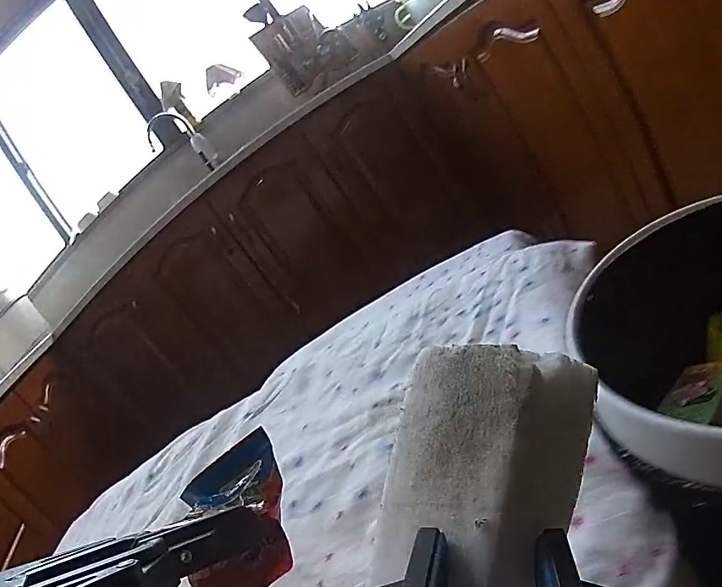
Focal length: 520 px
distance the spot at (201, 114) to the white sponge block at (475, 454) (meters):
2.19
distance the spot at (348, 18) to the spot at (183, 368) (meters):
1.43
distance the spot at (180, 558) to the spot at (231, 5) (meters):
2.39
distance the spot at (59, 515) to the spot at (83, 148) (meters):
1.66
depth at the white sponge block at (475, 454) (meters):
0.12
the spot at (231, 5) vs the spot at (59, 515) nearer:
spot at (59, 515)
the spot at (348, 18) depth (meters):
1.88
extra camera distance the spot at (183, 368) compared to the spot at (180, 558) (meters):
1.51
